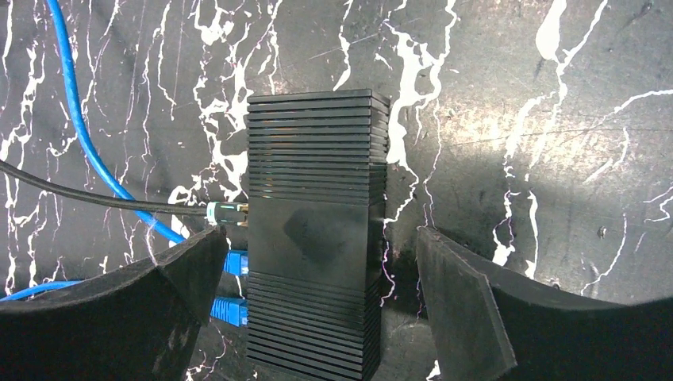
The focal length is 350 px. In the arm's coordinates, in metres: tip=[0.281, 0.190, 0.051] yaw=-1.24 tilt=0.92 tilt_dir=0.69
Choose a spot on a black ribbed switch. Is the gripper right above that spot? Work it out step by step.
Black ribbed switch: pixel (316, 131)
Going straight down, the gripper lands at: (329, 231)
Offset right in the picture: about -0.005 m
Offset up in the picture: about 0.046 m
Picture right, in the arm's axes = (cos(yaw), sin(yaw)) = (cos(-1.24), sin(-1.24)) = (0.325, -0.946)
Picture up, in the arm's axes = (-sin(yaw), cos(yaw)) = (0.946, 0.325)
Move = offset right * picture right + offset up * picture up = -0.005 * (0.325, -0.946) + 0.046 * (0.946, 0.325) = (0.042, 0.020) m
New position = tip + move = (0.281, 0.190) + (0.042, 0.020) = (0.323, 0.210) m
Distance to move = sqrt(0.042^2 + 0.020^2) = 0.047 m
Lined up (within 0.02 m)? 0.047 >= 0.02, so no
